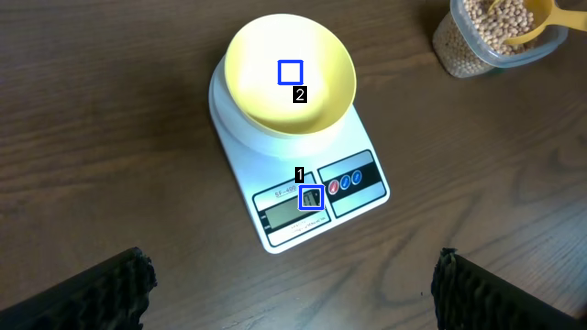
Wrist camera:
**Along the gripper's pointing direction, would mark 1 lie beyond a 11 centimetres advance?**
yes

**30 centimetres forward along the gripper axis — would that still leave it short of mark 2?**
no

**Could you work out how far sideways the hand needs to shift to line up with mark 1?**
right: 1.7 centimetres

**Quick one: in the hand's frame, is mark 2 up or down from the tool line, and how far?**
up: 2.3 centimetres

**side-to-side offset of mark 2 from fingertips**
left: 0.5 centimetres

